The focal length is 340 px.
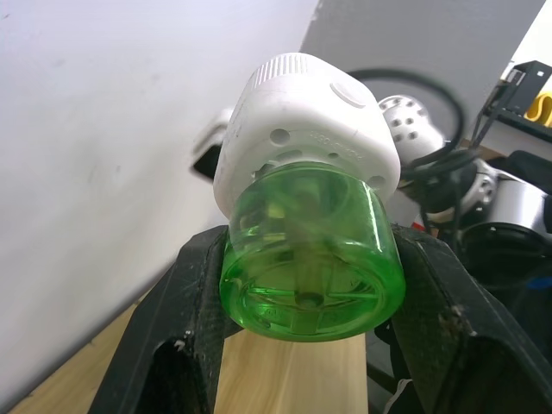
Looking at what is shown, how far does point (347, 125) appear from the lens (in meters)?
0.09

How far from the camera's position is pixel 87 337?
1.124ft

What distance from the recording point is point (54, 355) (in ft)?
0.99

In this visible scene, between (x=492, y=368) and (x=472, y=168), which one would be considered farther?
(x=472, y=168)

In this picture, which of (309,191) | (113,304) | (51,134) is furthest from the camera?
(113,304)

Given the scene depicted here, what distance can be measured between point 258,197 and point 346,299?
3.1cm

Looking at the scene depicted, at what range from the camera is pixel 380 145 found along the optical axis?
0.307 ft

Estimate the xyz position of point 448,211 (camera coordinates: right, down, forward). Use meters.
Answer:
(0.142, 0.005, 0.279)

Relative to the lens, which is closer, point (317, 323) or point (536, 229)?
point (317, 323)

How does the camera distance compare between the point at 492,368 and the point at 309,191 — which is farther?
the point at 309,191

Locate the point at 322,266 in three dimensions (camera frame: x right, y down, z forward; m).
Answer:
(0.010, 0.013, 0.071)

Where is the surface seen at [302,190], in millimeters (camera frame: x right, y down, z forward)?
(6, -4, 79)

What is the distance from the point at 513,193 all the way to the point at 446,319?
0.27m

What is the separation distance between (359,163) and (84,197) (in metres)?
0.23

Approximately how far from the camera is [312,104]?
89mm

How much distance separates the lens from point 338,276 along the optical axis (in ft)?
0.24

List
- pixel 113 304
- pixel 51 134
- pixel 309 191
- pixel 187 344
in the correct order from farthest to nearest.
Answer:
pixel 113 304, pixel 51 134, pixel 309 191, pixel 187 344

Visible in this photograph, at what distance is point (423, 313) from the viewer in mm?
68

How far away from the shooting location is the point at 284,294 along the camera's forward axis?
76 millimetres

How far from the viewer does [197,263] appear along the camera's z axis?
0.07 meters

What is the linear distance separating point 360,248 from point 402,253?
0.02 meters

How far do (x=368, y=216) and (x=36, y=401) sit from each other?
12.88 inches
